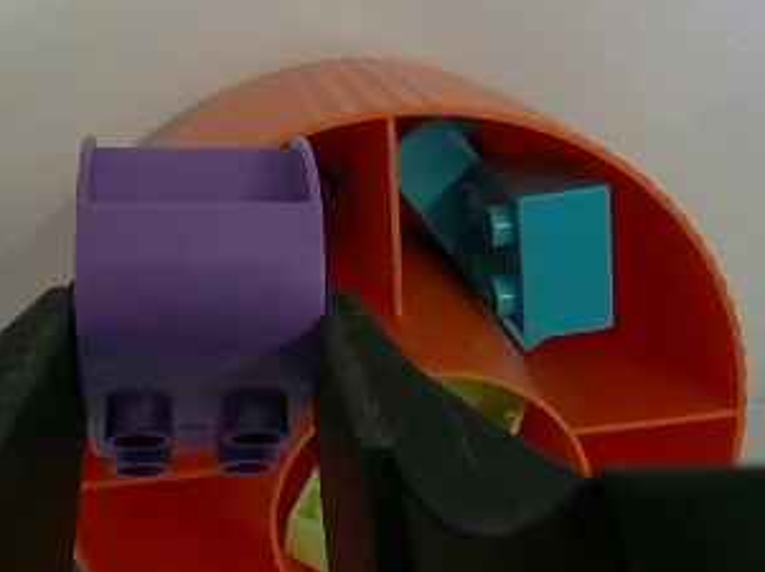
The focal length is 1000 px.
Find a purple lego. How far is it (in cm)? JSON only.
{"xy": [196, 242], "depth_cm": 13.3}
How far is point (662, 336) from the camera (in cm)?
22.1
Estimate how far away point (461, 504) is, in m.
0.072
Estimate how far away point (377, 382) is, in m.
0.105
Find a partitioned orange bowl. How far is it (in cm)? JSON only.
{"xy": [179, 550], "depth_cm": 24.1}
